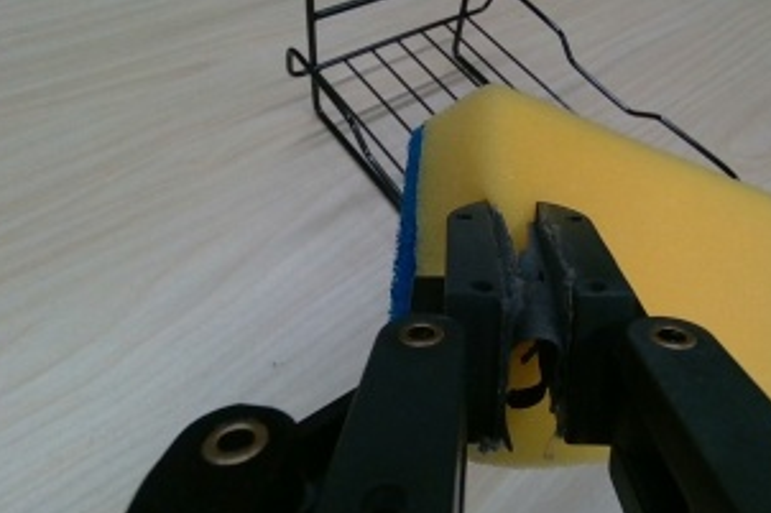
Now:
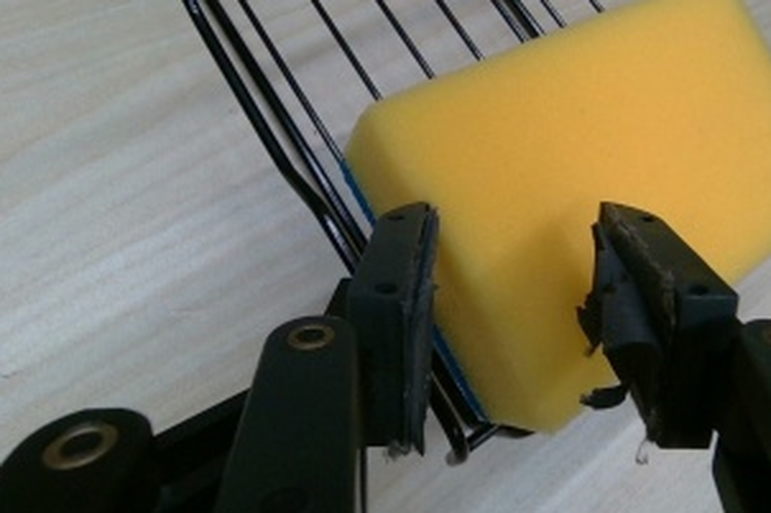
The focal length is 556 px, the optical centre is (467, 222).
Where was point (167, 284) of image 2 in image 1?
[353, 310]
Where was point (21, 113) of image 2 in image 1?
[260, 224]
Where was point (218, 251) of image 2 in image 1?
[377, 290]
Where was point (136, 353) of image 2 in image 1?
[343, 349]
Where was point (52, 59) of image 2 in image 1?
[270, 193]
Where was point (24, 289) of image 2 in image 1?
[278, 318]
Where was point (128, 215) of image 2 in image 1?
[326, 274]
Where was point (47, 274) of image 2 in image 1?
[289, 309]
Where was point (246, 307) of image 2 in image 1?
hidden
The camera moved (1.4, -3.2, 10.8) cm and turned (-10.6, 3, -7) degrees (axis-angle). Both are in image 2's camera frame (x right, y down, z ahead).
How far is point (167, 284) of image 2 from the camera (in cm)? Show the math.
Same point in image 1: (353, 310)
Lens distortion: small
Without the rotation = (353, 310) rotated by (10.6, -3, 7) degrees = (320, 191)
Shift in x = 320 - 167 = 153 px
Pixels from centre = 320 - 467 = -147 px
Depth = (focal length * move right - pixels from centre * move ahead) / shift = (556 * 1.4 - (-147) * 10.8) / 153 = (778.4 - (-1587.6)) / 153 = 2366 / 153 = 15.5 cm
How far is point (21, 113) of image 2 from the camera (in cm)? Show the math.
Same point in image 1: (260, 224)
Lens distortion: small
Without the rotation = (260, 224) rotated by (10.6, -3, 7) degrees = (229, 91)
Shift in x = 229 - 21 = 208 px
Pixels from centre = 229 - 467 = -238 px
Depth = (focal length * move right - pixels from centre * move ahead) / shift = (556 * 1.4 - (-238) * 10.8) / 208 = (778.4 - (-2570.4)) / 208 = 3348.8 / 208 = 16.1 cm
